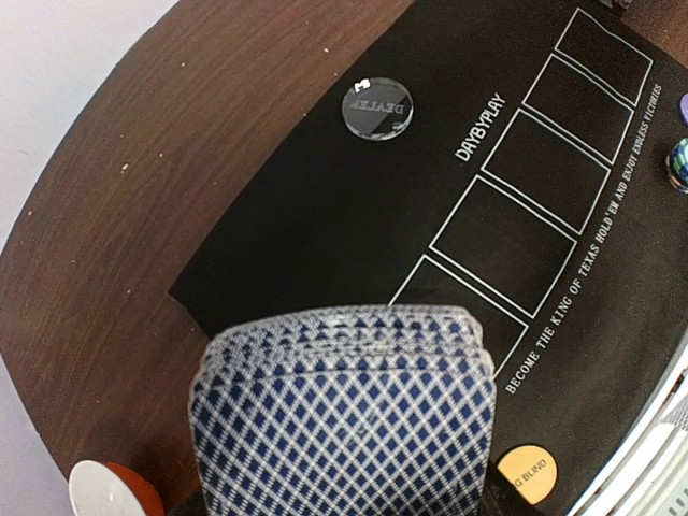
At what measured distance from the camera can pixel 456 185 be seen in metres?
0.268

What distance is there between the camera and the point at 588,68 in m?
0.258

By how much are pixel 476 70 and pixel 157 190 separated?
0.327 metres

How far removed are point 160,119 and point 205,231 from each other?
158 millimetres

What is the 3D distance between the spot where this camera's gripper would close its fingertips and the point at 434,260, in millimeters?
189

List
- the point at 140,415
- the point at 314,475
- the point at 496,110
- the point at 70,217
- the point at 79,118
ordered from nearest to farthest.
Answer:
the point at 314,475
the point at 496,110
the point at 140,415
the point at 70,217
the point at 79,118

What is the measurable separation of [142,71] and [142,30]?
90 mm

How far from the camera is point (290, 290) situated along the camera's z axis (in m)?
0.276

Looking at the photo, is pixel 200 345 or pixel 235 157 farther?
pixel 235 157

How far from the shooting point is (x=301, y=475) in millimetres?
60

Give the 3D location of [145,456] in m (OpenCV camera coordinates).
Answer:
(-0.207, 0.186, 0.285)

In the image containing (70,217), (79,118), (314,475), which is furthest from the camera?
(79,118)

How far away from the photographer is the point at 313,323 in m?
0.072

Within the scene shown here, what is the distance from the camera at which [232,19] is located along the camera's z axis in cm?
34.7

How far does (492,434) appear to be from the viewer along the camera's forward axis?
23.4 centimetres

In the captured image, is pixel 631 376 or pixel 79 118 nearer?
pixel 631 376

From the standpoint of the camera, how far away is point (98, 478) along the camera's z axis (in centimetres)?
24.8

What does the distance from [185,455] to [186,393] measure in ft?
0.199

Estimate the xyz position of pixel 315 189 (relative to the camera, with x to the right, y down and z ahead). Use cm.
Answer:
(-3.1, -6.4, 28.7)

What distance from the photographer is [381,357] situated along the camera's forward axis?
0.064 m

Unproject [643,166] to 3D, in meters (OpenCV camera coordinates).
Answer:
(0.255, -0.091, 0.240)

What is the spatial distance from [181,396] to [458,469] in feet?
0.965

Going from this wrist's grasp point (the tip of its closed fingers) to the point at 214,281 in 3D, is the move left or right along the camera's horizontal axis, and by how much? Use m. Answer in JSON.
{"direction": "left", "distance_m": 0.116}

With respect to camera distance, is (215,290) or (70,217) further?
(70,217)

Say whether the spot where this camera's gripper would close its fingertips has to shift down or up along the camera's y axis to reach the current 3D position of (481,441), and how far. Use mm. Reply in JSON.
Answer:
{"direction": "up", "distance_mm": 18}

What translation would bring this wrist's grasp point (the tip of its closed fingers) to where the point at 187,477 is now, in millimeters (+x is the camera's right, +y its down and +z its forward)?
(-156, 142, 180)

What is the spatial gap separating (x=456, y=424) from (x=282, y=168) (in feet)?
0.887
